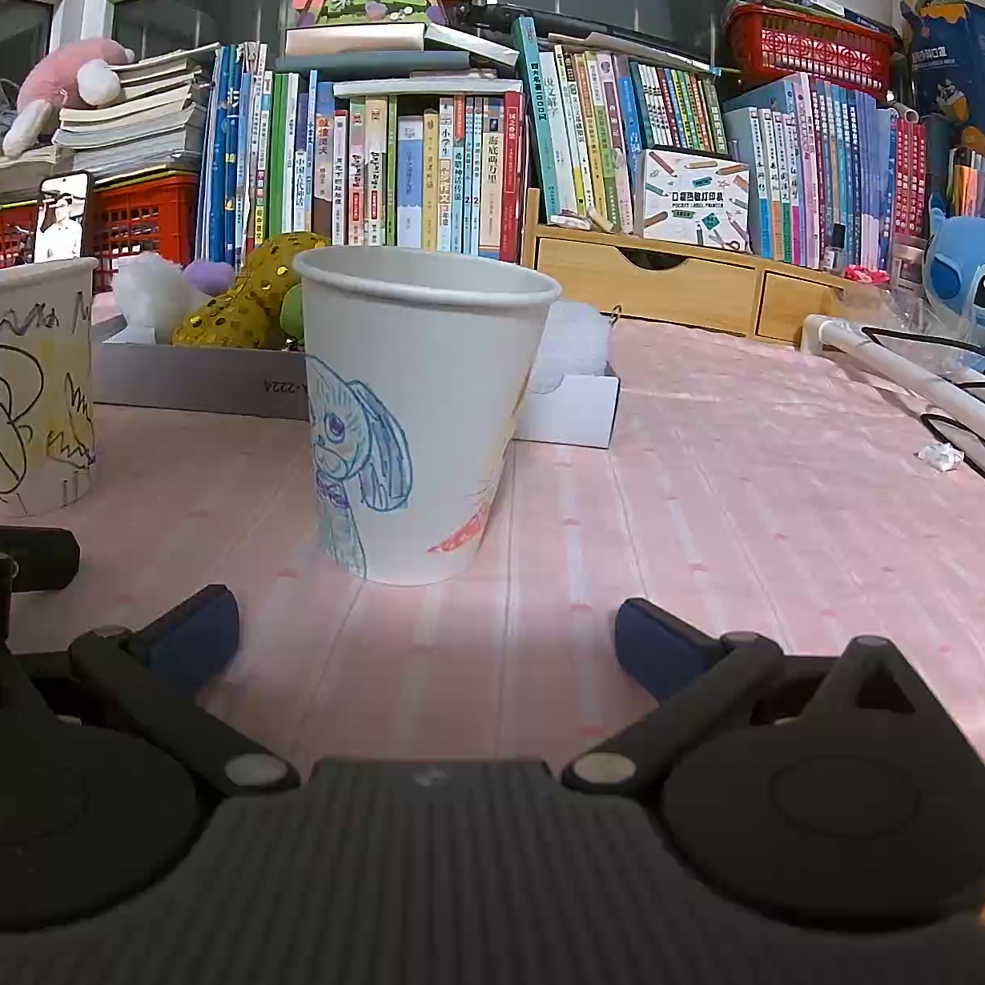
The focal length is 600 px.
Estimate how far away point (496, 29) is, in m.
0.555
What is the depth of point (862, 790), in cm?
4.3
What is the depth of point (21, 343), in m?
0.164
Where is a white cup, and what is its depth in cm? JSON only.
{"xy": [419, 343], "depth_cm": 13.7}
